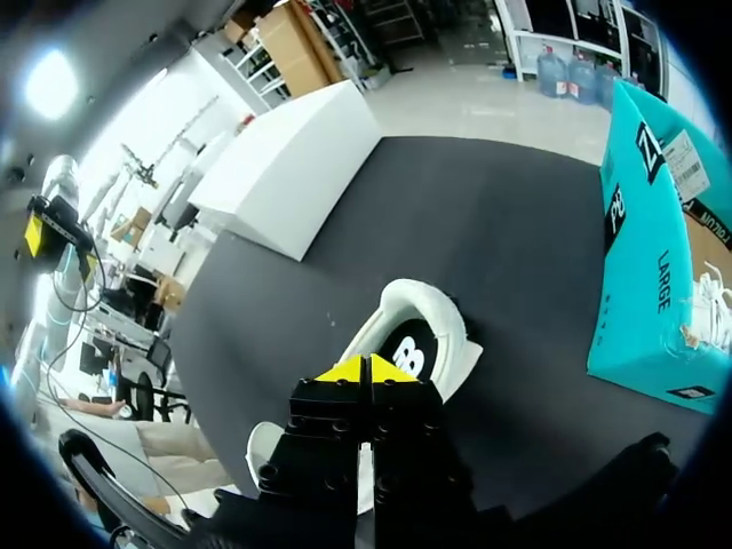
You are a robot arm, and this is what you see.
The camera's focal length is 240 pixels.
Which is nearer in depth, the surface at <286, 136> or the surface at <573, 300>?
the surface at <573, 300>
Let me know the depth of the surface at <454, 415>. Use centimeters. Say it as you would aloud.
nineteen centimetres
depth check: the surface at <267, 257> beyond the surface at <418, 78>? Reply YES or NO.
NO
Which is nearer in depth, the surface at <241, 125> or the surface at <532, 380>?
the surface at <532, 380>
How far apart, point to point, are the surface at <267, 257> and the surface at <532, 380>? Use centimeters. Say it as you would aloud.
forty-five centimetres
